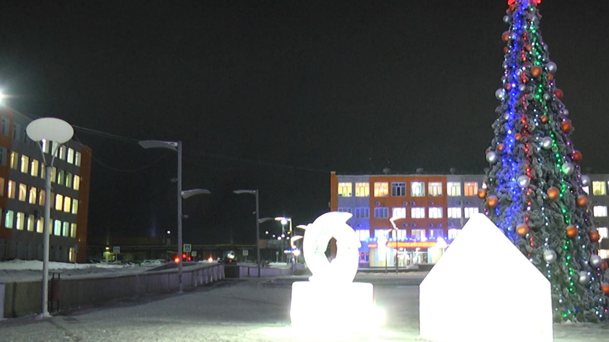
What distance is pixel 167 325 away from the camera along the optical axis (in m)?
13.2

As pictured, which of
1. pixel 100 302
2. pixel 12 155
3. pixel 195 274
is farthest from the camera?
pixel 12 155

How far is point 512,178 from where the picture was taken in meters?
14.2

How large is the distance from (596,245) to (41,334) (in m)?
11.6

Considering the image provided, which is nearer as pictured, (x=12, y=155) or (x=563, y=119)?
(x=563, y=119)

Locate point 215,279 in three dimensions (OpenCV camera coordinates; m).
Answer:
(-5.53, 6.78, 40.94)

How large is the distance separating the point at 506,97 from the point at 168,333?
8856 mm

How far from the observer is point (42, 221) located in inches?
2721

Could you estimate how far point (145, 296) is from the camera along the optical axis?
24765 millimetres

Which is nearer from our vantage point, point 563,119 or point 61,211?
point 563,119

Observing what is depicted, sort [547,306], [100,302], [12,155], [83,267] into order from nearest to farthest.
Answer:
[547,306], [100,302], [83,267], [12,155]

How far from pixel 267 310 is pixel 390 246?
60980 mm

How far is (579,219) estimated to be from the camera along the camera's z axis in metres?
13.8

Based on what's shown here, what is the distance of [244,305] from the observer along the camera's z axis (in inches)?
775

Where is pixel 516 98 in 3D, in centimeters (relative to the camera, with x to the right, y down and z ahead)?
(476, -163, 1432)

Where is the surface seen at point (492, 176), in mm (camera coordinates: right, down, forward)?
(4329, 134, 14653)

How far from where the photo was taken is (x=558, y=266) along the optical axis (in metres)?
13.3

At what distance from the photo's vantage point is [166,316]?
50.4ft

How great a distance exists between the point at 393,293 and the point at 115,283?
10582 mm

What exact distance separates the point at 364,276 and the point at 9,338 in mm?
36647

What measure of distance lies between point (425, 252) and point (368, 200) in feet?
30.7

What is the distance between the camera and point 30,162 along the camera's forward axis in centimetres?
6810

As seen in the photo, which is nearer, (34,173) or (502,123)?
(502,123)
